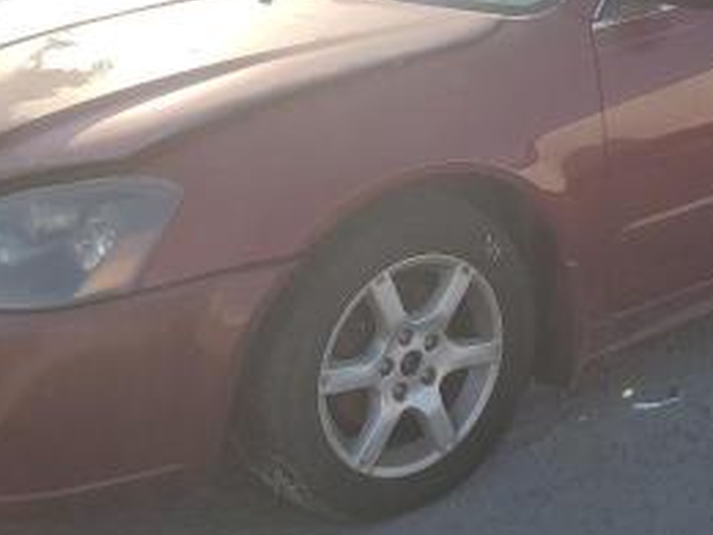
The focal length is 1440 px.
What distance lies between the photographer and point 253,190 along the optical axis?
9.30 feet

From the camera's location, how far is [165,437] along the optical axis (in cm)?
285

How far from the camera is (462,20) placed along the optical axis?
10.8 feet

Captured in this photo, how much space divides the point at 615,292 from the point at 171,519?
1135 mm

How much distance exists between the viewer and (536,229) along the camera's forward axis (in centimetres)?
326

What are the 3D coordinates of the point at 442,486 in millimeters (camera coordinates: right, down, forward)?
(195, 487, 3258)

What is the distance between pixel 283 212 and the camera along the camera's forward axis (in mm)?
2842

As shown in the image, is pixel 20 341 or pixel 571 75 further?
pixel 571 75

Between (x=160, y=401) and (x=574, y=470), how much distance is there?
42.6 inches

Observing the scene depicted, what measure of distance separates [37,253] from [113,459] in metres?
0.42

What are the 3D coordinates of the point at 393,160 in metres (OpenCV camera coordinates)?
(0.08, -0.22, 2.96)

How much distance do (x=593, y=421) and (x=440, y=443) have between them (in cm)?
56

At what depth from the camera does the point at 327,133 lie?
2.93 metres

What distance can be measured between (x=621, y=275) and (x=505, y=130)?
0.52 meters

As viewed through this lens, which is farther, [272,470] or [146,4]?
[146,4]

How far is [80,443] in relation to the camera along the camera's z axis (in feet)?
9.19

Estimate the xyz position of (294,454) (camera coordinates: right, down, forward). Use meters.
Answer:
(-0.12, 0.38, 2.99)

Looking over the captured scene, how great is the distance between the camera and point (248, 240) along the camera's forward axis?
281 cm

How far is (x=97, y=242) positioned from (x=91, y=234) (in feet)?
0.07

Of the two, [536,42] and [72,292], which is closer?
[72,292]

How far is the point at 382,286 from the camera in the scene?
304 centimetres
